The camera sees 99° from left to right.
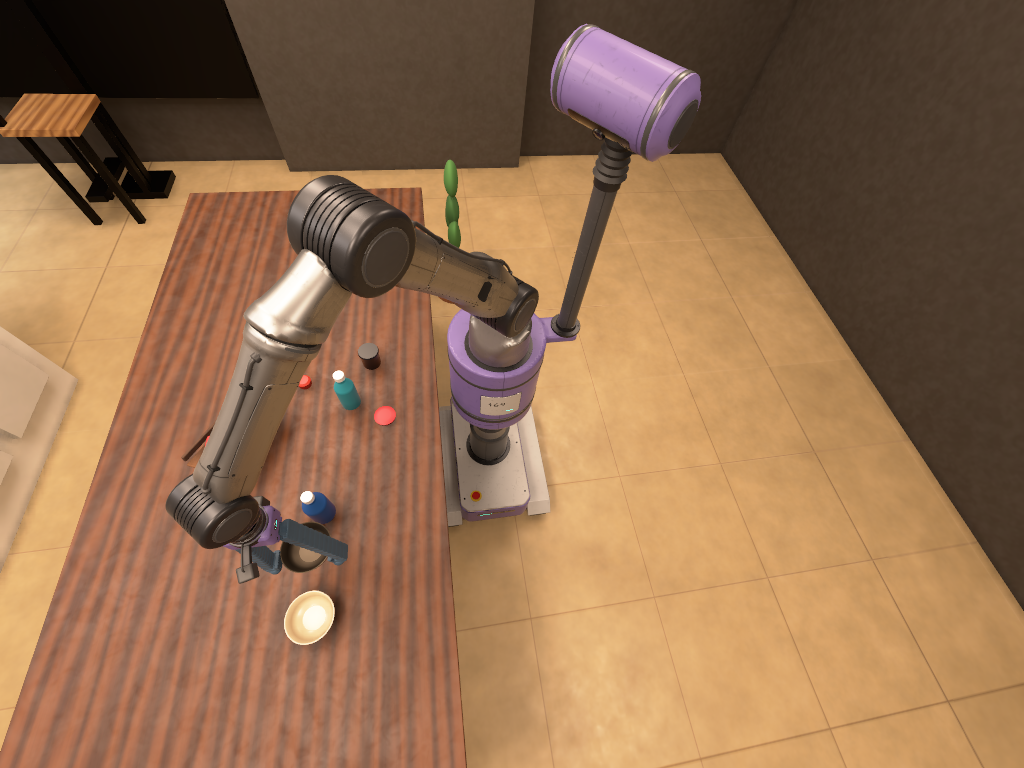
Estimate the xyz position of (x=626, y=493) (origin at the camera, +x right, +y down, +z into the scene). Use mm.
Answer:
(561, 536, 2144)

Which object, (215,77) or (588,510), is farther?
(215,77)

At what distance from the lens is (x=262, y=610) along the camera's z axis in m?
1.041

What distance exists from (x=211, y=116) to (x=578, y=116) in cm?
333.8

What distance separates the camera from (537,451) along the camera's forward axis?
2.080 m

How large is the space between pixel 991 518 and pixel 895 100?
2192 millimetres

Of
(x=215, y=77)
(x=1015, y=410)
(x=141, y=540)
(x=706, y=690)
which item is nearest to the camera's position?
(x=141, y=540)

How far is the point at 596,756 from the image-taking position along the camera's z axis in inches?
63.61

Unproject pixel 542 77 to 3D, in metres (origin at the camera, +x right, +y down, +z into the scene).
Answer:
(0.213, -2.137, 3.052)

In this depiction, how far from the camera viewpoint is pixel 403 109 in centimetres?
295.2

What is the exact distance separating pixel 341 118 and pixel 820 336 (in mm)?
3443

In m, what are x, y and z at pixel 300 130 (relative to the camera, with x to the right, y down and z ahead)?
(-1.434, -1.718, 2.966)

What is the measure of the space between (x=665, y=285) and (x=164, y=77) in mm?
3309

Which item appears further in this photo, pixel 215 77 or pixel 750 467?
pixel 215 77

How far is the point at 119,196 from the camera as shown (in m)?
2.641

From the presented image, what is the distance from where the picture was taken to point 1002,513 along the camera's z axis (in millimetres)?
2049

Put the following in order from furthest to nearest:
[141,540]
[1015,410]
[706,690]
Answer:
[1015,410] → [706,690] → [141,540]

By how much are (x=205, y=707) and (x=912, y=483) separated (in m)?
3.078

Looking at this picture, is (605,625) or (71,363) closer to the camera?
(605,625)

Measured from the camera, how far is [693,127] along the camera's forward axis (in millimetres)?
3540

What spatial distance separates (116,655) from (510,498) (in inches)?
48.80

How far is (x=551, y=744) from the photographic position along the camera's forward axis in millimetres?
1623

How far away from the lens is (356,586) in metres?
1.082
